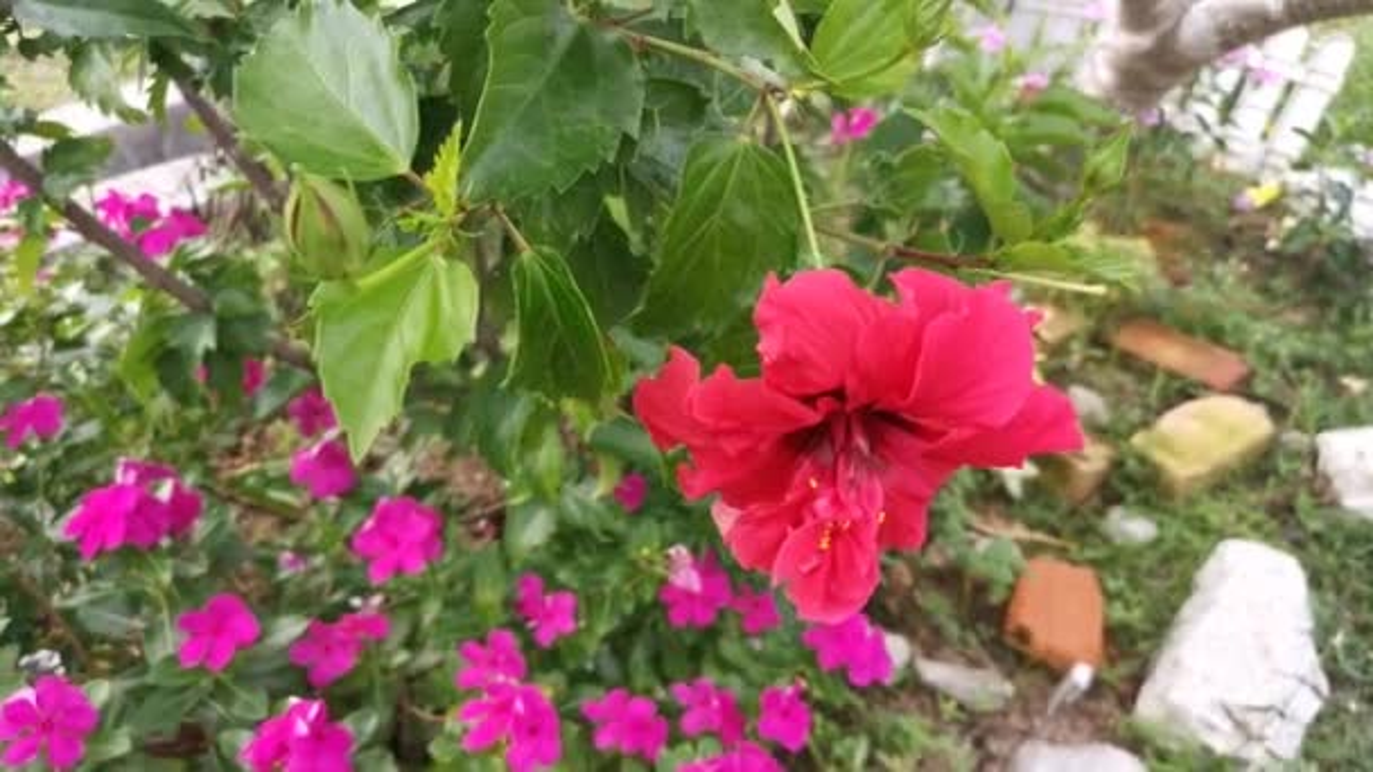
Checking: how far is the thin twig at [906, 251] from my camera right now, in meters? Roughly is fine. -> 0.50 meters
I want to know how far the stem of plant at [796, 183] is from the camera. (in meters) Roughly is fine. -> 0.46 meters
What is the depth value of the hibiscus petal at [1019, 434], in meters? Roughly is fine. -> 0.42 meters
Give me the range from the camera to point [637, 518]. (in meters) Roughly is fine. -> 0.94 meters
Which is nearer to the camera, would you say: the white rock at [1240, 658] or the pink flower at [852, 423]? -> the pink flower
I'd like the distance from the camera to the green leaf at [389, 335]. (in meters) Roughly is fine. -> 0.41 meters
